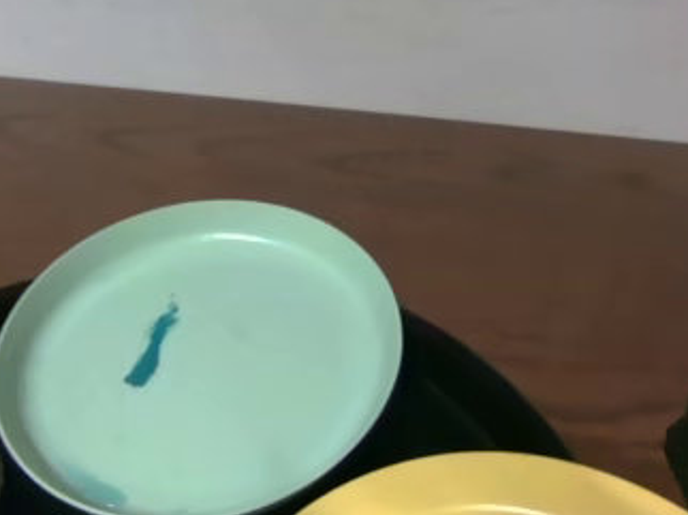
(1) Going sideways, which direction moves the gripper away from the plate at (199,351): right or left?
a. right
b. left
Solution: a
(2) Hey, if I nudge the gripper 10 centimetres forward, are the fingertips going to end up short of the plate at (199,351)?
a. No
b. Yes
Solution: b
